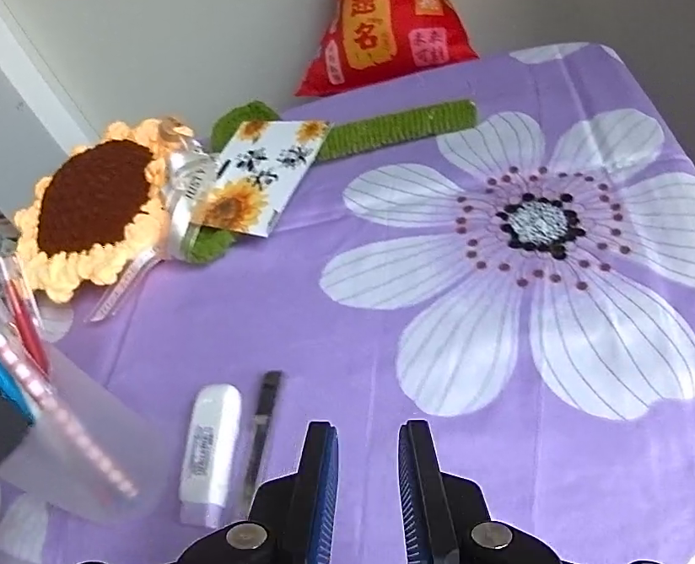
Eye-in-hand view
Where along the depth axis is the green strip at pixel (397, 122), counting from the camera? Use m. 0.367 meters, roughly.
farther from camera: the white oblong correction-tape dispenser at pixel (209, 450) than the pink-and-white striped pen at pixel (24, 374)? yes
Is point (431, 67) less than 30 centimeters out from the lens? no
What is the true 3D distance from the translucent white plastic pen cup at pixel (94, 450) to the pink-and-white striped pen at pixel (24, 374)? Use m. It's about 0.054 meters.
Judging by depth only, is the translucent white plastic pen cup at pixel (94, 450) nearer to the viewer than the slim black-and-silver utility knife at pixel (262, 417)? yes
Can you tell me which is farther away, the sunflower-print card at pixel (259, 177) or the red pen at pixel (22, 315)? The sunflower-print card is further away.
